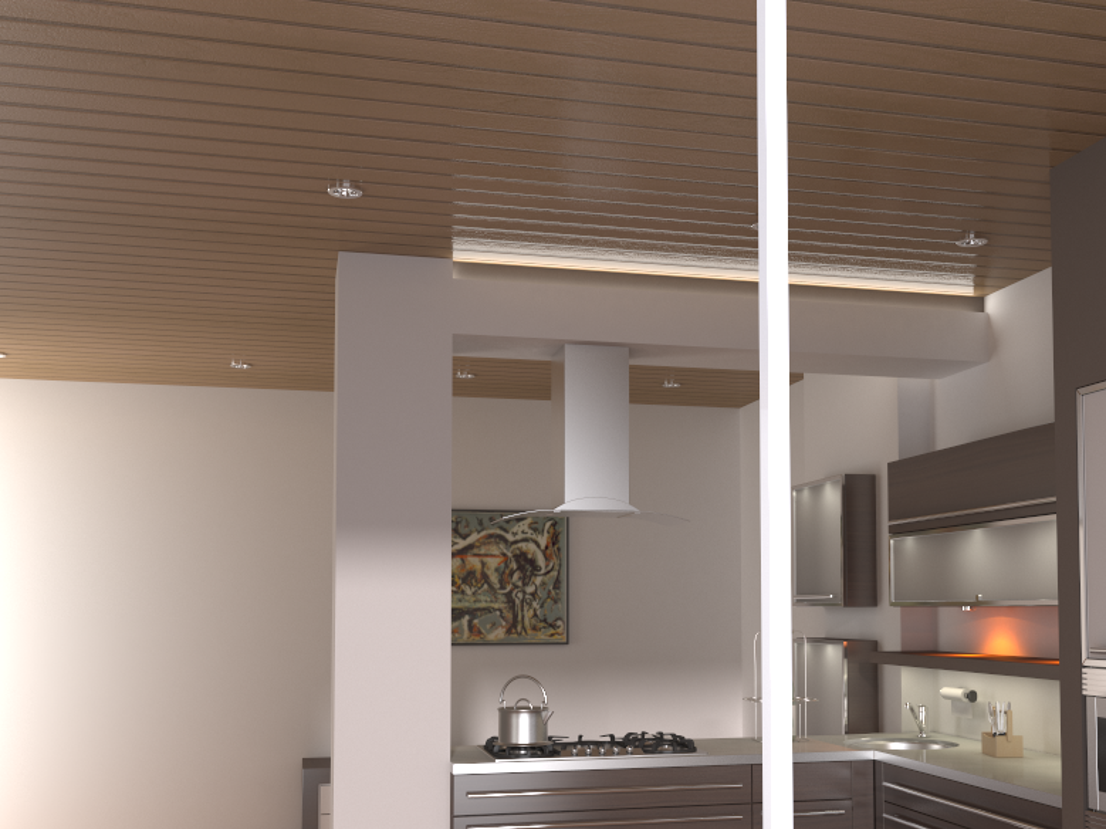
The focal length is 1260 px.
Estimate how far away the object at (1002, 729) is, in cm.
461.0
